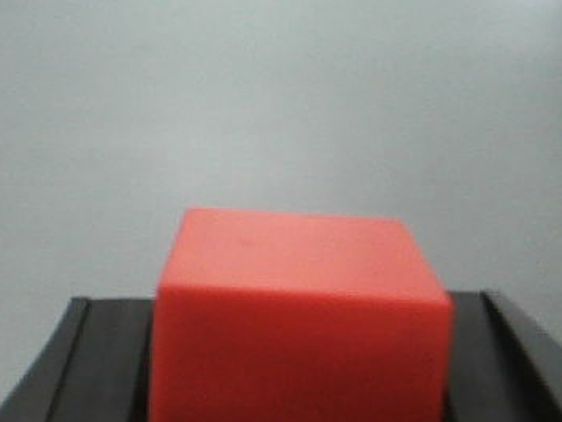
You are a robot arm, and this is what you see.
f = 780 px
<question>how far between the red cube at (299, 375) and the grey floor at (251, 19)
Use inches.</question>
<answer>70.3 in</answer>
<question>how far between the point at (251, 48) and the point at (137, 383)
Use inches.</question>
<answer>66.7 in</answer>
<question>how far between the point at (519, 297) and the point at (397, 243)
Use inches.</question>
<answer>48.0 in</answer>
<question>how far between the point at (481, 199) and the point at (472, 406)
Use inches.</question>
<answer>53.5 in</answer>
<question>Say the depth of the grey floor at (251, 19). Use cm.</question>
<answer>182.3 cm</answer>
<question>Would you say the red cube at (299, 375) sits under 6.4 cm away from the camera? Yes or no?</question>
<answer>no</answer>
